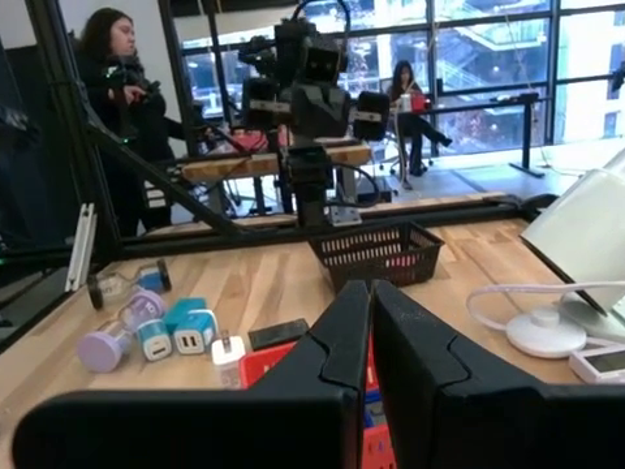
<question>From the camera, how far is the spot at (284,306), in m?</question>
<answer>0.527 m from the camera.</answer>
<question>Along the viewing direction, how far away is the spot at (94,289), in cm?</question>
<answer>Somewhere near 57.4 cm.</answer>
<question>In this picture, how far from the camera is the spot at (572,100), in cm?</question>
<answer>Estimated at 407.6 cm.</answer>
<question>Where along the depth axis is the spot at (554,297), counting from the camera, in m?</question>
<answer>0.464 m, roughly.</answer>
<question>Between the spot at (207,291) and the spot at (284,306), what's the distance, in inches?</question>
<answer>Best guess: 5.2 in.</answer>
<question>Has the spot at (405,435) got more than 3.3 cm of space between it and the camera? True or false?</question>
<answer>true</answer>
